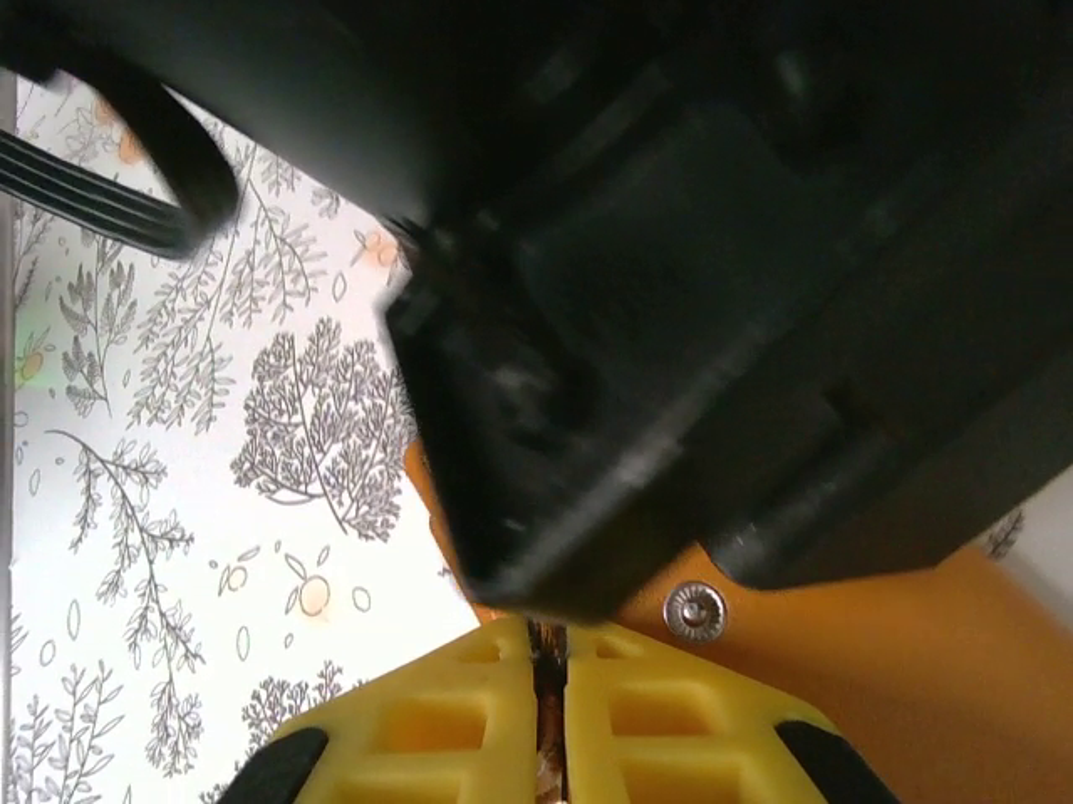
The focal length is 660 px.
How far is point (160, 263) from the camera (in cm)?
23.1
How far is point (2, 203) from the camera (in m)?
0.291
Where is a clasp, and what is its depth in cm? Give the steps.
Location: (689, 612)
Endpoints: (663, 613), (726, 613)
Size in pixels = 726 - 663 = 63 px
Real size ≈ 1.0 cm
Distance from the camera = focal length · real size / size in pixels = 660 · 1.0 / 63 = 10.5 cm
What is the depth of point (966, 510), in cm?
7.4
